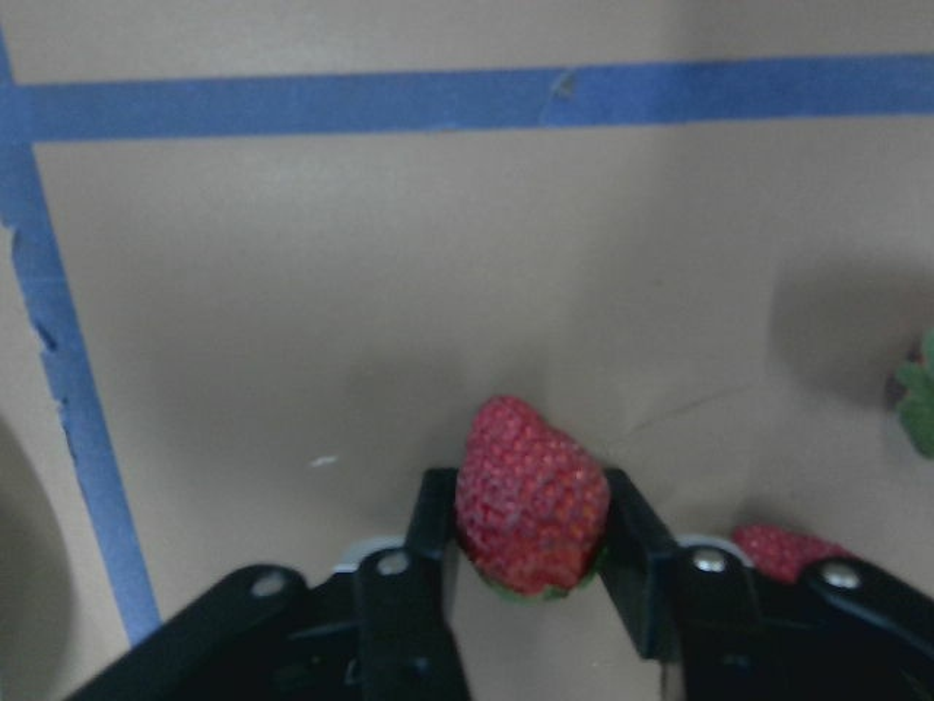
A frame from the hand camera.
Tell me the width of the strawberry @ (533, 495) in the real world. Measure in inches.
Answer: 1.1 in
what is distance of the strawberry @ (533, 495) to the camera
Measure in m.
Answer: 0.123 m
